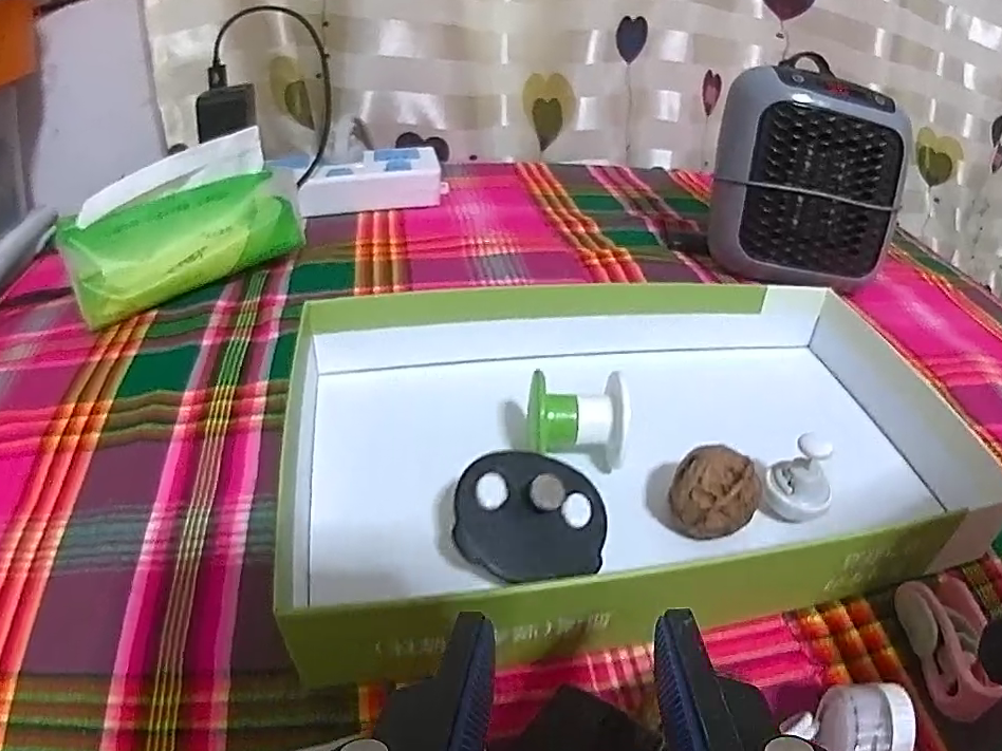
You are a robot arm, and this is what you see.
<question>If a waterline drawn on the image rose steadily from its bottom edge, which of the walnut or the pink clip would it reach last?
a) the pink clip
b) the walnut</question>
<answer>b</answer>
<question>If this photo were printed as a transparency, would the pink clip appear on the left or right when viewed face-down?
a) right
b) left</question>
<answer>b</answer>
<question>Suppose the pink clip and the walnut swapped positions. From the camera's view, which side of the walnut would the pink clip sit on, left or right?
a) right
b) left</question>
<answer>b</answer>
